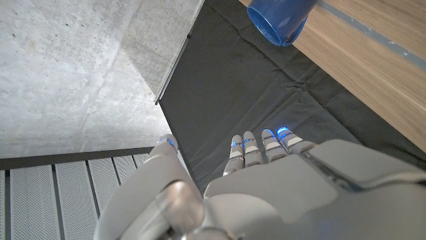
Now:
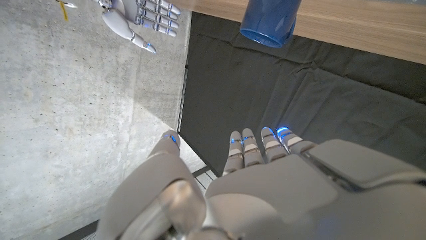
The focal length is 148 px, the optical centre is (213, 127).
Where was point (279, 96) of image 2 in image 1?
[264, 103]
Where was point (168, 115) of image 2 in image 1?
[153, 78]
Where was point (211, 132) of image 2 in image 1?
[191, 112]
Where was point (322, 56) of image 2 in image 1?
[314, 82]
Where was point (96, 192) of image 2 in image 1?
[47, 125]
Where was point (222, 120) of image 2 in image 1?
[205, 105]
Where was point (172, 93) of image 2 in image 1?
[164, 56]
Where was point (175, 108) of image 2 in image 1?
[163, 74]
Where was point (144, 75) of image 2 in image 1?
[140, 24]
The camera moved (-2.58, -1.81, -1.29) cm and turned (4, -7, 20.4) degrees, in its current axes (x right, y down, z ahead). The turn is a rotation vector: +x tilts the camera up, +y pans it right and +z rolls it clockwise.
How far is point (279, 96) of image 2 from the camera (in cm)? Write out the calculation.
In image 1: (264, 103)
Lens distortion: small
With the camera's turn undone = (264, 103) rotated by (-4, 7, -20.4) degrees = (274, 92)
Shift in x = 274 − 279 = -5 px, too small to triangulate
Depth by eye ≈ 68.5 cm
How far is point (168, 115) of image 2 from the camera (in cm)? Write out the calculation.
In image 1: (153, 78)
Lens distortion: small, but non-square pixels can throw off triangulation
Depth by eye ≈ 124.4 cm
